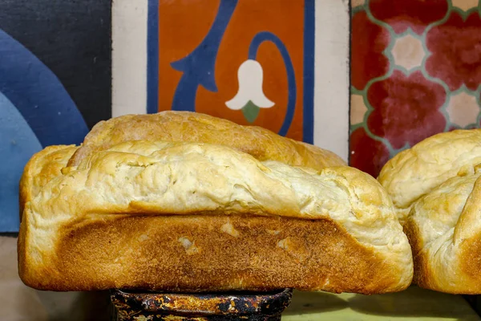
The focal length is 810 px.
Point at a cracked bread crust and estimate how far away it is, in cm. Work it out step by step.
Position in the image: (211, 224)
Endpoints: (25, 217), (403, 233)
Size in pixels = √((403 − 25)² + (233 − 217)²) = 378 px
Physical size ≈ 27.5 cm
Depth = focal length × physical size ÷ size in pixels = 810 × 27.5 ÷ 378 = 58.9 cm
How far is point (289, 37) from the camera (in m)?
0.79
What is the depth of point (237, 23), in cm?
77.9
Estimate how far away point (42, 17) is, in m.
0.75
